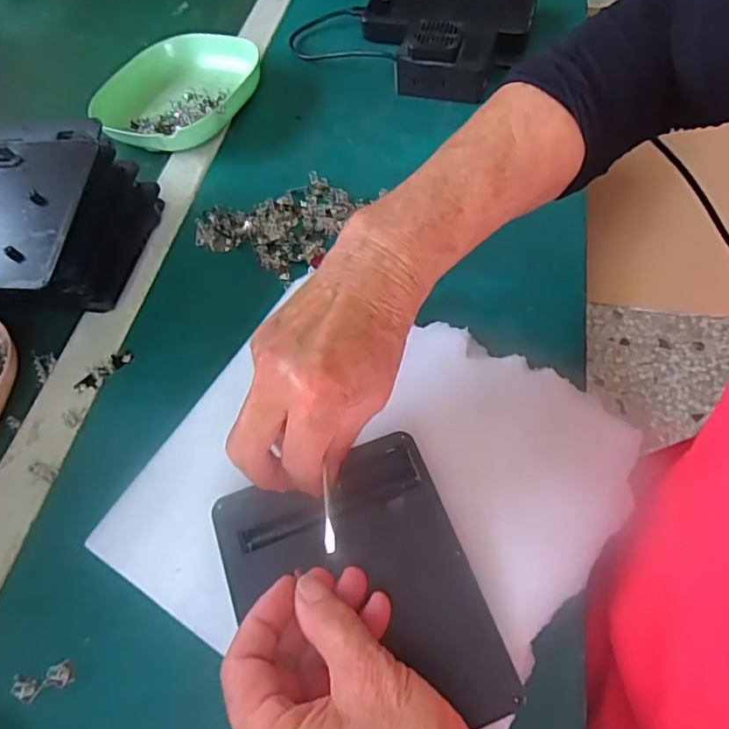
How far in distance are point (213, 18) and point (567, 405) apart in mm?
578

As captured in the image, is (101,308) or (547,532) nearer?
(547,532)

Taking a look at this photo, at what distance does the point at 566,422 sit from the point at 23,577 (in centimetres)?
31.1

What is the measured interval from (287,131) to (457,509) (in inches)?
13.83

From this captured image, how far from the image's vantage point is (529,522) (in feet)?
1.022

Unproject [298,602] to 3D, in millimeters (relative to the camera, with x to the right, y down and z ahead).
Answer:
(-28, 101, 259)

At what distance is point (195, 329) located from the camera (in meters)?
0.393

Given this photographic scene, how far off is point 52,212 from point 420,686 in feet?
1.080

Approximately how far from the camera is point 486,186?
0.287m

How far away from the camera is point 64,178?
0.361 m

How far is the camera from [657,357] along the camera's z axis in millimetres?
1173

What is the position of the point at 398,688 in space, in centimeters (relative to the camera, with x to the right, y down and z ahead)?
(1.2, 11.5, 22.0)

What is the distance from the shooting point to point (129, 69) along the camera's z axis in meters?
0.522

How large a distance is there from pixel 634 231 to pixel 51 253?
1125 millimetres

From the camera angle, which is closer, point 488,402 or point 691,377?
point 488,402

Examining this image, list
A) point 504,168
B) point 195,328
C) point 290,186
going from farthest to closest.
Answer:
point 290,186
point 195,328
point 504,168

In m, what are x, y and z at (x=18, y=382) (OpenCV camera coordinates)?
(-0.225, 0.011, 0.379)

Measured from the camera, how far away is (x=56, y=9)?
62.7cm

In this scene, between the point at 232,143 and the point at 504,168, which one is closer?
the point at 504,168

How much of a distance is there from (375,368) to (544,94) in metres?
0.162

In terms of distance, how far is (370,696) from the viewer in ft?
0.715

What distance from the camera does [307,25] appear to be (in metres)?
0.562

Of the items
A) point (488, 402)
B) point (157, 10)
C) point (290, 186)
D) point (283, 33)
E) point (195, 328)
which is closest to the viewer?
point (488, 402)
